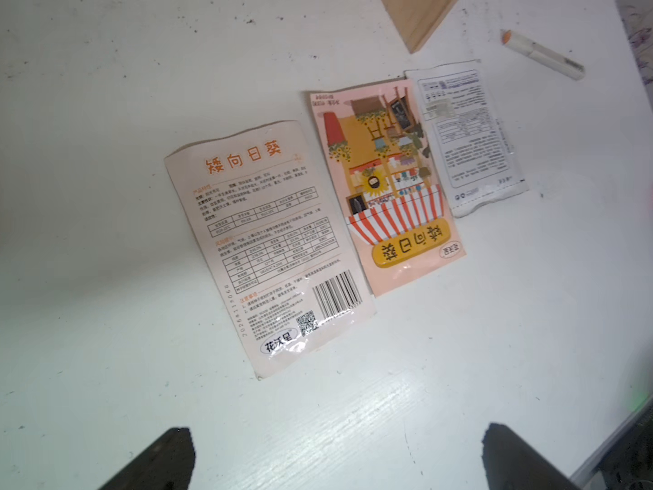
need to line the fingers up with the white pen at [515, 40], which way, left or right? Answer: right
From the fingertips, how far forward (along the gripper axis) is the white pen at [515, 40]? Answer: approximately 36.6cm
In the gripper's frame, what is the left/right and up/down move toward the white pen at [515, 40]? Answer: 20.5cm right, 15.0cm up
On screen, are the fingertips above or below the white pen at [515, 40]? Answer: below
